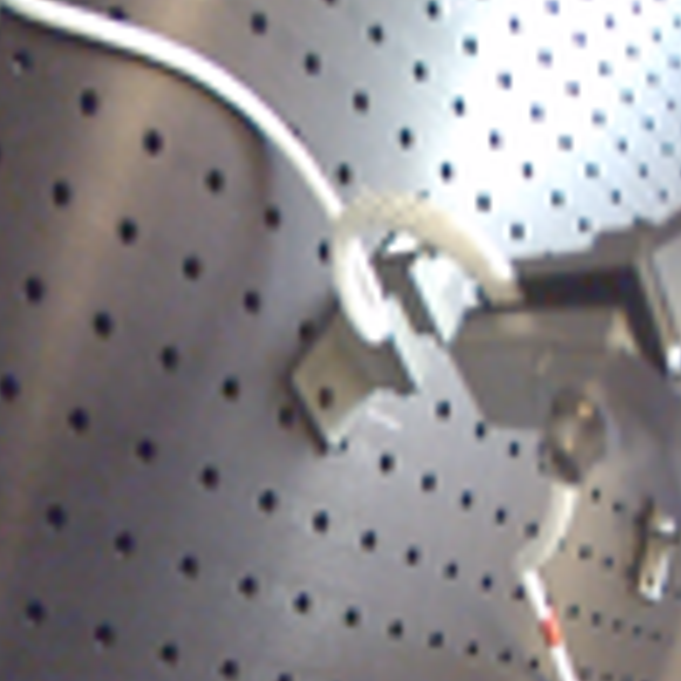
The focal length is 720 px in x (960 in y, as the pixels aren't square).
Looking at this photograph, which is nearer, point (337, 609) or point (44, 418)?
point (44, 418)

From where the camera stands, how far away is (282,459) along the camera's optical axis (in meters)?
0.262

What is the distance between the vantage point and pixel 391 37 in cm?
29.0

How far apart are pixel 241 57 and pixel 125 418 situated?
0.105 metres

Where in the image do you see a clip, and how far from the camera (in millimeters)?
(350, 357), 275 millimeters

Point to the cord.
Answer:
(214, 85)

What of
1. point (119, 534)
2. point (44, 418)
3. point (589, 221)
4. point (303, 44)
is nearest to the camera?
point (44, 418)

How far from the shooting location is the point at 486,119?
32.3 cm

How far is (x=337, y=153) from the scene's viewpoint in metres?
0.275

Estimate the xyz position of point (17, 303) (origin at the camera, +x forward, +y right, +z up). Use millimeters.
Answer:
(206, -100, 9)

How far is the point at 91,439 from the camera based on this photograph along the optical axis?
22.1cm

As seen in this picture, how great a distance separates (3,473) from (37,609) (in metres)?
0.039

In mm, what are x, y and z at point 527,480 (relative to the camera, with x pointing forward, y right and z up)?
(341, 92, -51)

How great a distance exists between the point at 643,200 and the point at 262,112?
261 millimetres

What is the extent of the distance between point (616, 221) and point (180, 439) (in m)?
0.268

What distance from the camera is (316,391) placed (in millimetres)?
266

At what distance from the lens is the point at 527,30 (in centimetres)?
34.1

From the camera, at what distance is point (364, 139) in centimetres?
28.2

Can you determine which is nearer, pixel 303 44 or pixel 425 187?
pixel 303 44
